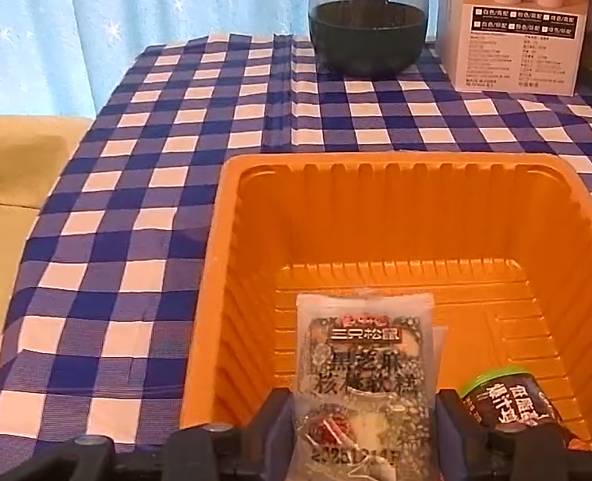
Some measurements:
range to the spot at x=170, y=332	32.4 cm
nearest pick (the spot at x=358, y=309, the spot at x=499, y=44)	the spot at x=358, y=309
deeper object, the spot at x=550, y=102 vs the spot at x=354, y=387	the spot at x=550, y=102
